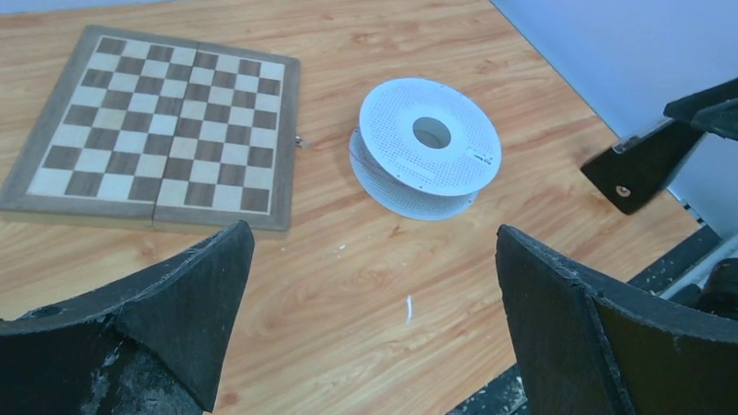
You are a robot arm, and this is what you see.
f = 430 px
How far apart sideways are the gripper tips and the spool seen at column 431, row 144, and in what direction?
75 mm to the right, more or less.
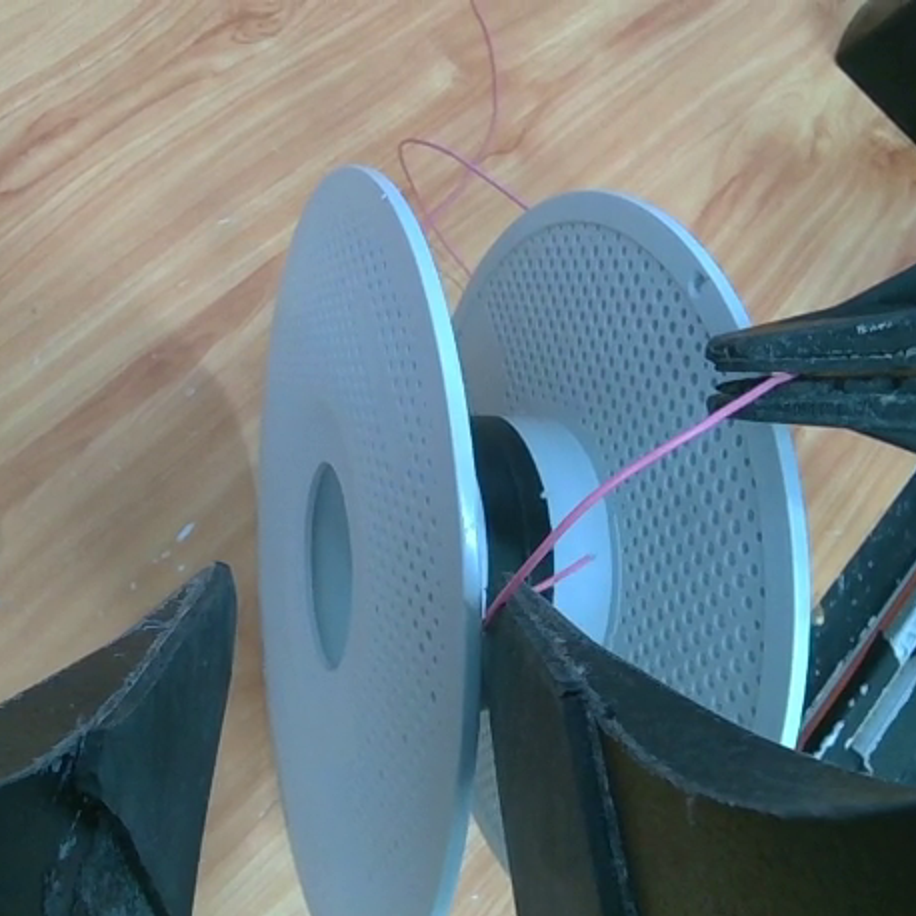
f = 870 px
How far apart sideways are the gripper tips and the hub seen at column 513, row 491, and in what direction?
36 mm to the right, more or less.
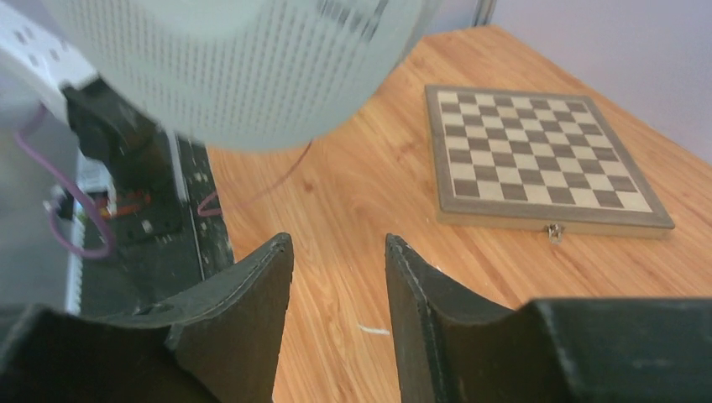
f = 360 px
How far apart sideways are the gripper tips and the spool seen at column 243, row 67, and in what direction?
41 mm to the left, more or less.
